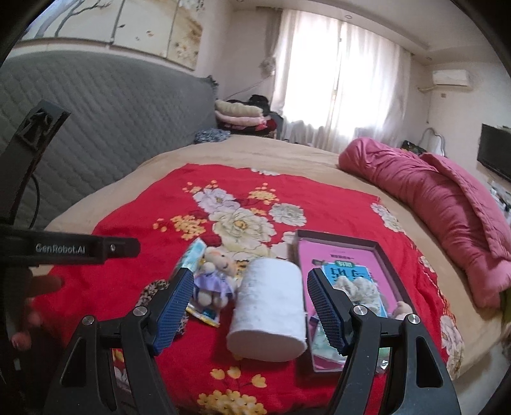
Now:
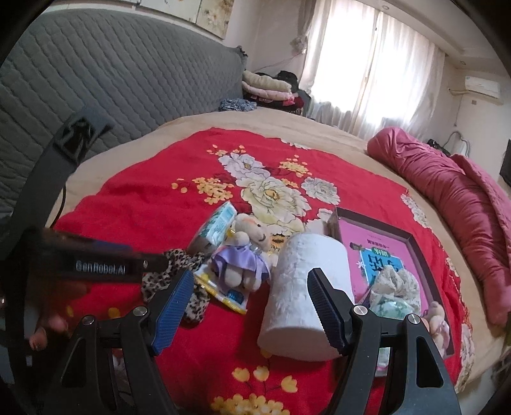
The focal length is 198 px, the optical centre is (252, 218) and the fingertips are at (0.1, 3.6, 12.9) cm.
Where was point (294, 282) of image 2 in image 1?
[247, 298]
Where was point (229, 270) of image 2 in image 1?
[201, 293]
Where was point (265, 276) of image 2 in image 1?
[230, 295]
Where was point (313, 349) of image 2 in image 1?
[278, 352]
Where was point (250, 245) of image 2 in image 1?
[216, 272]
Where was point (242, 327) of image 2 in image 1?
[216, 337]
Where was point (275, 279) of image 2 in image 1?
[237, 297]
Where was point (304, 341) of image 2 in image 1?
[269, 345]
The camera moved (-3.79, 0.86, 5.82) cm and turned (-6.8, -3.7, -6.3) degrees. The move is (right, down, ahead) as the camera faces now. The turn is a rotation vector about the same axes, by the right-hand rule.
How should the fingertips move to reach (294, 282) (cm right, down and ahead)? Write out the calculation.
Match in image 1: (247, 298)
Lens distortion: too large to triangulate
Depth by eye ≈ 16.9 cm
Right of the camera ≈ 3.8 cm
Down from the camera ≈ 5.8 cm
Offset = (right, down, depth) − fingertips = (3.8, 5.8, 16.9) − (0.1, 3.6, 12.9) = (3.7, 2.2, 4.0) cm
Is that point where the fingertips would close? no
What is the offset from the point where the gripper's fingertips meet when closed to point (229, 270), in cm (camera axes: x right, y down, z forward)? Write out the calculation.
Match in image 1: (201, 293)
Lens distortion: too large to triangulate
Depth by eye ≈ 20.4 cm
Right of the camera ≈ -2.5 cm
Down from the camera ≈ 5.5 cm
Offset = (right, down, depth) − fingertips = (-2.5, 5.5, 20.4) − (0.1, 3.6, 12.9) = (-2.6, 1.9, 7.5) cm
Is that point where the fingertips would close? no
